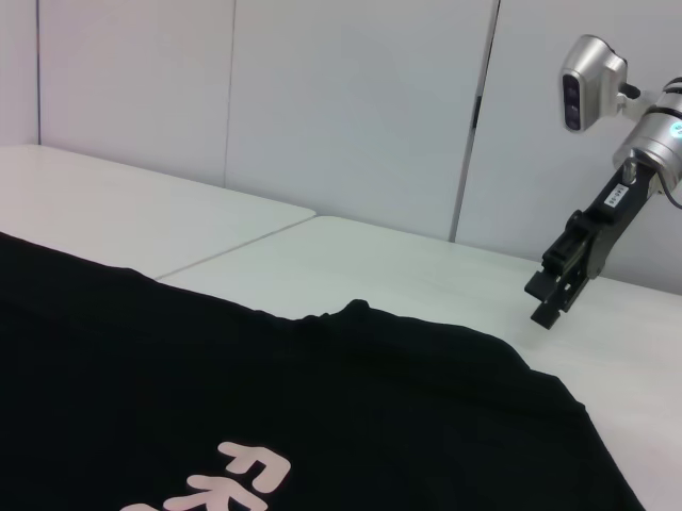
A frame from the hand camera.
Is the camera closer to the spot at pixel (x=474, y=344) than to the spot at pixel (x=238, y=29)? Yes
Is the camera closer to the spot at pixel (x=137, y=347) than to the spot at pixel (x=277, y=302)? Yes
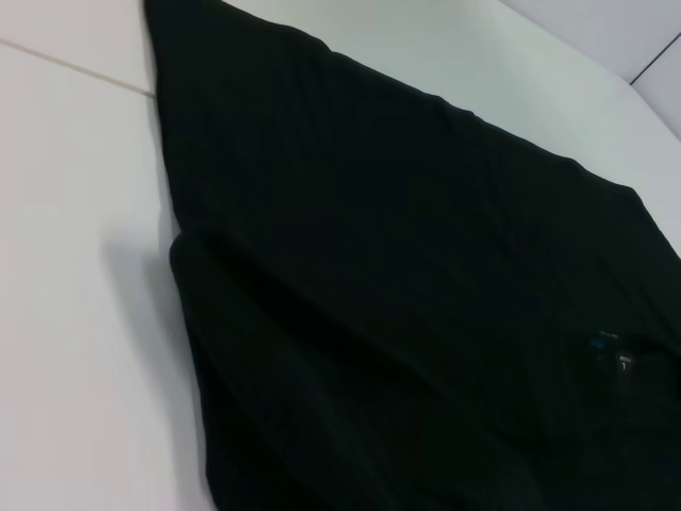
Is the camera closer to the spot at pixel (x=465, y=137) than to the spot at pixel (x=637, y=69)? Yes
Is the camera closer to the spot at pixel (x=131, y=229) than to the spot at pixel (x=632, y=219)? Yes
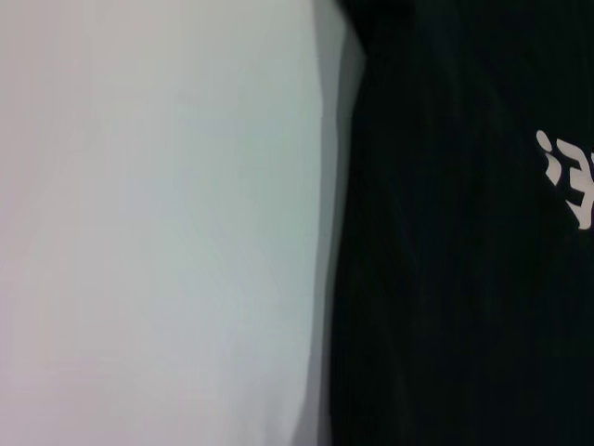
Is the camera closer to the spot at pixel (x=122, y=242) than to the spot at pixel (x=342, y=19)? Yes
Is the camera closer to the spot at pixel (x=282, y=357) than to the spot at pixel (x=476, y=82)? Yes
